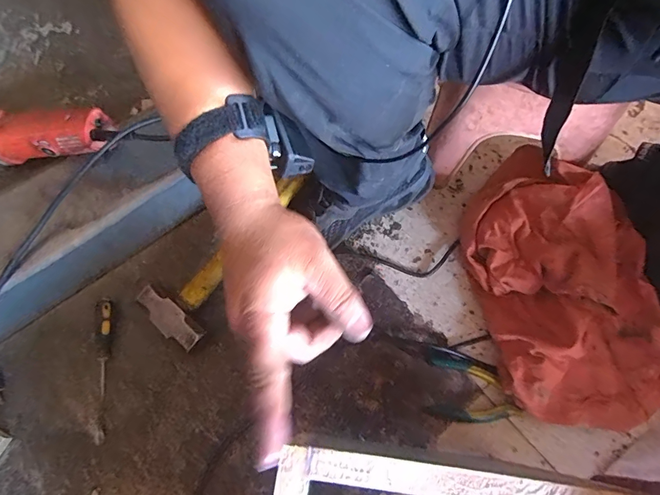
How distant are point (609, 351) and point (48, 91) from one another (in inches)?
36.03

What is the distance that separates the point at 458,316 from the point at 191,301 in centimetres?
34.9

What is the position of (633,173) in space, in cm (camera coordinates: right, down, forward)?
(37.4, -9.1, 49.9)

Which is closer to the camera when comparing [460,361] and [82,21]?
[460,361]

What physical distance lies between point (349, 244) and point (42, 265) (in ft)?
1.342

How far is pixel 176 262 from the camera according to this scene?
572 millimetres

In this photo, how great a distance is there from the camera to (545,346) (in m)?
0.464

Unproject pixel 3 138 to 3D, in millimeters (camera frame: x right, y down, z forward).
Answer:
(-451, -150, 560)

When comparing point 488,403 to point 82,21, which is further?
point 82,21

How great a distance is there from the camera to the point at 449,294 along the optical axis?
0.549 metres

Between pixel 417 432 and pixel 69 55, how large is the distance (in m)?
0.818

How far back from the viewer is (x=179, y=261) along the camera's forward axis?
1.876ft

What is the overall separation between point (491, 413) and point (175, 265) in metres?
0.454

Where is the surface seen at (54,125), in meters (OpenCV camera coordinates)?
(-0.374, -0.166, 0.549)

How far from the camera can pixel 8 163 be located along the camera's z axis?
61.3cm

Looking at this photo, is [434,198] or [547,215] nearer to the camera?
[547,215]

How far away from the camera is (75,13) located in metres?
0.737

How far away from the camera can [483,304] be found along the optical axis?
0.540 m

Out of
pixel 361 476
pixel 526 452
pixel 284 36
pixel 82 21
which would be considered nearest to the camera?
pixel 284 36

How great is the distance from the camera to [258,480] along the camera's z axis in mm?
474

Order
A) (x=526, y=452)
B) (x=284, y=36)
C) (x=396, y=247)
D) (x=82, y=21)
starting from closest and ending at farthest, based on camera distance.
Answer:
(x=284, y=36) < (x=526, y=452) < (x=396, y=247) < (x=82, y=21)

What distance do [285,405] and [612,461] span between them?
1.465ft

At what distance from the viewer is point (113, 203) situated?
56.2cm
